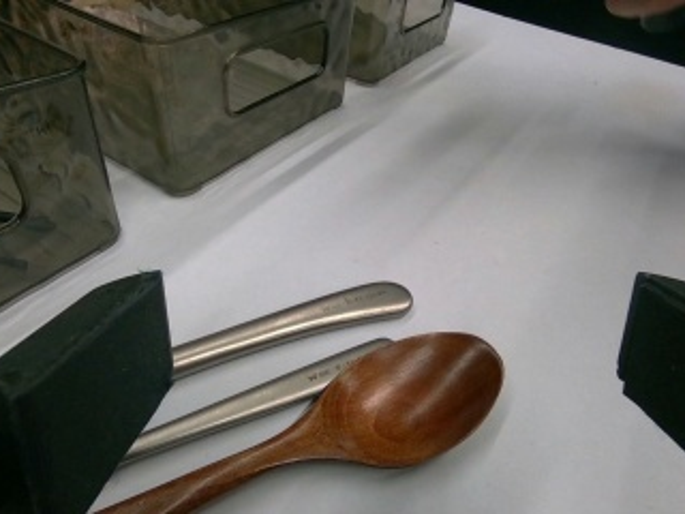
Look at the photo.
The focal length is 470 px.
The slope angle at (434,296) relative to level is 0°.
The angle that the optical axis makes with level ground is 44°.
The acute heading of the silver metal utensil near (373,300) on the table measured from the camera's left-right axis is 23°.
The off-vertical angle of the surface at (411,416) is 71°.
